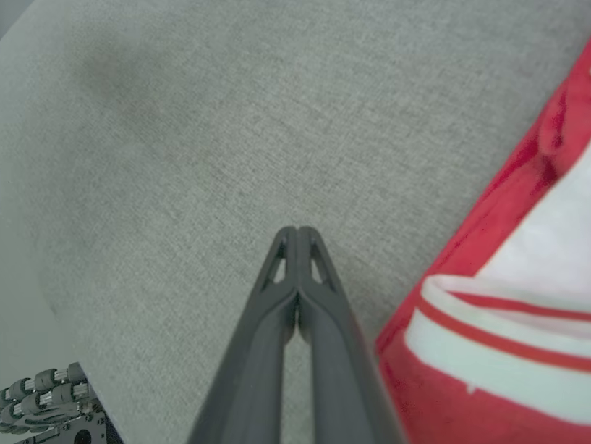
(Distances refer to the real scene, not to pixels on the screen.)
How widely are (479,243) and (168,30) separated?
0.217 meters

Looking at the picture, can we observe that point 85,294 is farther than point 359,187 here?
Yes

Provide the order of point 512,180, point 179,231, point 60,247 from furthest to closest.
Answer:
point 60,247 → point 179,231 → point 512,180

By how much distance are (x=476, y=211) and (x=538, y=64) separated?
0.215ft

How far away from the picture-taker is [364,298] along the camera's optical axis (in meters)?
0.124

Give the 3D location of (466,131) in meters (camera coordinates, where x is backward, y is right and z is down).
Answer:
(-0.129, 0.063, -0.033)

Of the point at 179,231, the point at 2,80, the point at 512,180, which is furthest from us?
the point at 2,80

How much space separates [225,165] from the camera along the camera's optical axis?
6.55 inches

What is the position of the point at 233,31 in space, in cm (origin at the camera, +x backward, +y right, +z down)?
(-19.6, -3.5, -10.6)

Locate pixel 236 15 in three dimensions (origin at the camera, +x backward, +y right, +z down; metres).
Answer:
(-0.200, -0.034, -0.118)

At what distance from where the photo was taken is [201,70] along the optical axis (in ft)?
0.638

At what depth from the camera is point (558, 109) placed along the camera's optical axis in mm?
108

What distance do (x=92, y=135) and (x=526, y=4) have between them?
9.18 inches

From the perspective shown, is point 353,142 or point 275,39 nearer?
point 353,142

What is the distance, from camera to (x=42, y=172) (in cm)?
22.4

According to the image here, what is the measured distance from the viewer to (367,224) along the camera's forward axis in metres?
0.132

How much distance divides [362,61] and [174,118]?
0.102 m

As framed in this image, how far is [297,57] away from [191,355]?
0.471 ft

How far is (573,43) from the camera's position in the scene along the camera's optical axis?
0.413 ft

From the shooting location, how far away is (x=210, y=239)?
157mm

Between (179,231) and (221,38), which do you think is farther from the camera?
(221,38)

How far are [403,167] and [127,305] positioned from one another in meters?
0.137

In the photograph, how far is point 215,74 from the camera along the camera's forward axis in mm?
189
